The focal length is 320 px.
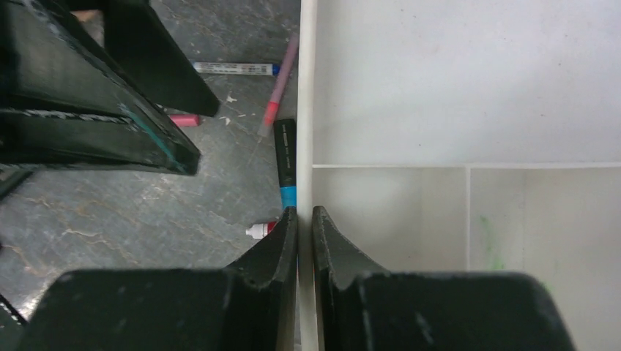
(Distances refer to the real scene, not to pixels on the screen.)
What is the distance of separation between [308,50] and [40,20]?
0.318 ft

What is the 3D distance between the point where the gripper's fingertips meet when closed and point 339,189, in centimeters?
4.1

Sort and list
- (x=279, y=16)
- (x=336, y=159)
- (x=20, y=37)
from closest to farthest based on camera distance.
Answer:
(x=20, y=37) < (x=336, y=159) < (x=279, y=16)

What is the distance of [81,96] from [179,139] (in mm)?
40

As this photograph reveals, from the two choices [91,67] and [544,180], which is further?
[544,180]

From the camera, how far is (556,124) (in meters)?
0.189

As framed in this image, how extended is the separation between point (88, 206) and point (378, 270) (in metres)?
0.393

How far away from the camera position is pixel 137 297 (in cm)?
3.2

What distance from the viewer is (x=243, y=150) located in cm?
35.8

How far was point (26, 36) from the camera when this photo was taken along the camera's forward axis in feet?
0.373

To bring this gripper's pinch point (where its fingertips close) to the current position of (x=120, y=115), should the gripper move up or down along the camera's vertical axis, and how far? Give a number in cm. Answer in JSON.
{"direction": "up", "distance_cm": 4.3}

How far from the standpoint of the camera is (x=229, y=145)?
14.11 inches

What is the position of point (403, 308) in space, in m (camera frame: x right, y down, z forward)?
(0.009, 0.013, 0.031)

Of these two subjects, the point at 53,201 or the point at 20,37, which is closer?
the point at 20,37

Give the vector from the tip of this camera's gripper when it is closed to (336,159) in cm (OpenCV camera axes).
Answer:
(1.7, -2.7, 3.2)

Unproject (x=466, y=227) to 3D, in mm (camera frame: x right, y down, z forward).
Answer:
(96, 31, 192)

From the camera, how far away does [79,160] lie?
0.136 meters

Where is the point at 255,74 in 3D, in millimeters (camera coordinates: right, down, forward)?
(-60, -115, 356)

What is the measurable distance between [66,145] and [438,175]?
190 mm

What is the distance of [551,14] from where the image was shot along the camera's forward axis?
0.192 meters

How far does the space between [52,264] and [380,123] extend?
407 mm

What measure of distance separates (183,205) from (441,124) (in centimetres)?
29.0

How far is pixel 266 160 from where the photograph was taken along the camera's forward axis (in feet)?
1.176

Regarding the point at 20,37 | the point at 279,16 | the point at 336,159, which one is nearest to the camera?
the point at 20,37

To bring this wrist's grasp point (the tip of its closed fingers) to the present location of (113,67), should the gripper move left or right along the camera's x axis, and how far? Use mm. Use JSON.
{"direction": "left", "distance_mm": 77}

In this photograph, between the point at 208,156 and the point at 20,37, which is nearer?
the point at 20,37

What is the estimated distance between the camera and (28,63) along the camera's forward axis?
0.387 feet
